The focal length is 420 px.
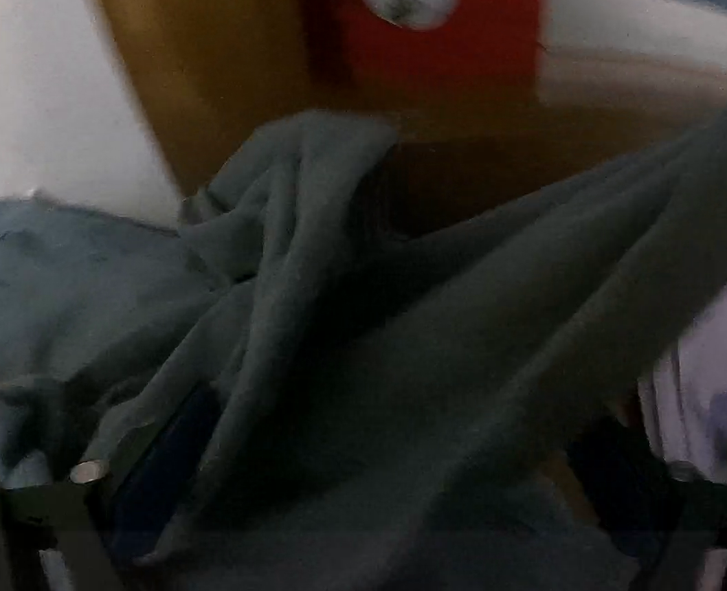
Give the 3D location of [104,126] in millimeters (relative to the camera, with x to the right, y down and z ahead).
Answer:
(-187, -115, 242)

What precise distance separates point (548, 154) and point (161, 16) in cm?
22.9

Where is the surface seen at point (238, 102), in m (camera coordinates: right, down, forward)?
(-0.069, -0.103, 0.204)

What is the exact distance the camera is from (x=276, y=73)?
192mm

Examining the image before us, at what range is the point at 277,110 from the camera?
210 mm

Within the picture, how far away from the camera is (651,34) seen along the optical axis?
23.3 cm

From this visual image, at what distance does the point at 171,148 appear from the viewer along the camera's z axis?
0.231m

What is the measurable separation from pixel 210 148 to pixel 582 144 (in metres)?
0.222

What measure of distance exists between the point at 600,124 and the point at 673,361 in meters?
0.145

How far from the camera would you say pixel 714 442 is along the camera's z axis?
164 millimetres

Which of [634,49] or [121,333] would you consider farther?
[634,49]

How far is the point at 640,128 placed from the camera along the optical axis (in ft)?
0.665

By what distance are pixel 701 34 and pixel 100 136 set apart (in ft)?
1.605

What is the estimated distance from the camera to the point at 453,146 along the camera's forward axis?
0.730 ft

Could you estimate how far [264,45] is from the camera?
178mm

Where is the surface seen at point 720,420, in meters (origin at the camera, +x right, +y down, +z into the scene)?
(0.200, 0.076, 0.168)

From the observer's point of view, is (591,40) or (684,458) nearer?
(684,458)

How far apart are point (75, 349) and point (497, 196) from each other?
0.255 metres

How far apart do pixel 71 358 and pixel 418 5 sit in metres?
0.262

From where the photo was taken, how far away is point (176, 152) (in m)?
0.232
